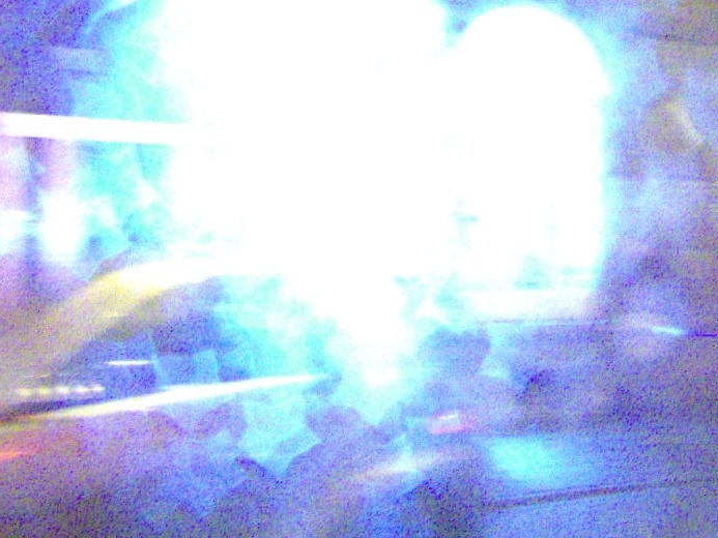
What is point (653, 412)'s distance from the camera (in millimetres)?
8019

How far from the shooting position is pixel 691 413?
27.9 feet

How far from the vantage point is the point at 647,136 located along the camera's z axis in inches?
394

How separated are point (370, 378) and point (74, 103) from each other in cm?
506

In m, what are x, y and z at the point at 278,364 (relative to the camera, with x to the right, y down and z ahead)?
(-0.29, 0.35, 4.06)

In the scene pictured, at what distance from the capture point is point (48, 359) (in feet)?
12.9

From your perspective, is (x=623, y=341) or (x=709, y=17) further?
(x=709, y=17)

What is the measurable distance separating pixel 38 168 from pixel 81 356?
4.45 m

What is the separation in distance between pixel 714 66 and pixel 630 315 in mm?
4075

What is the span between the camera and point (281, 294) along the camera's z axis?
14.5 ft

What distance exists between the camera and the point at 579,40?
9874 millimetres

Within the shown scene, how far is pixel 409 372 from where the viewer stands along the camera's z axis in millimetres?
4318

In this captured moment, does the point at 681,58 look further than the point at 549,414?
Yes

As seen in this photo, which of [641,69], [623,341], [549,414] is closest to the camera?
[623,341]

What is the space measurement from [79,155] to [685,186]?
573cm

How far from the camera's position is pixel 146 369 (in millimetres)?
4502

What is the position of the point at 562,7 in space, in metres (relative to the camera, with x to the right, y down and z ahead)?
(1.98, -2.47, 9.76)

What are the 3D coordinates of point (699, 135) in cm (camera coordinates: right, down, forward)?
(355, -135, 1021)

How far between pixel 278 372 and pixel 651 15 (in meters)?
7.22

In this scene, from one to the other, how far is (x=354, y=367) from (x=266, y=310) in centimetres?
45

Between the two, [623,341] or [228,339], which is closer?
[228,339]

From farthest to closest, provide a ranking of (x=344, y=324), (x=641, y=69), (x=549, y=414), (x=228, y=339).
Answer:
(x=641, y=69) > (x=549, y=414) > (x=228, y=339) > (x=344, y=324)

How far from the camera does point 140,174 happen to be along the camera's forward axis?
8644 mm
